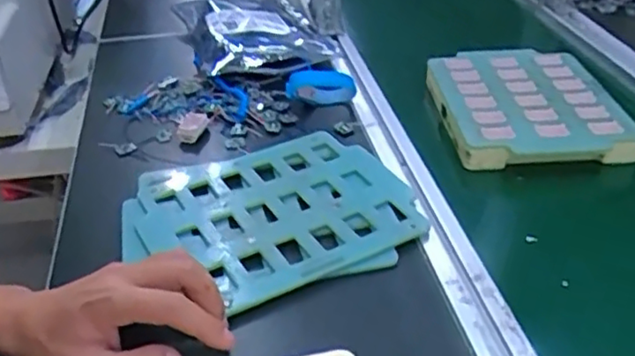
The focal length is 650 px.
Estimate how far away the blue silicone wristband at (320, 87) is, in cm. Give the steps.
Edges: (285, 86), (356, 89)
Actual size ~ 8.0 cm
Size in the image = sqrt((356 - 285)**2 + (89 - 86)**2) = 71 px
Distance from the camera = focal length * actual size / size in the image = 650 * 8.0 / 71 = 73.2 cm
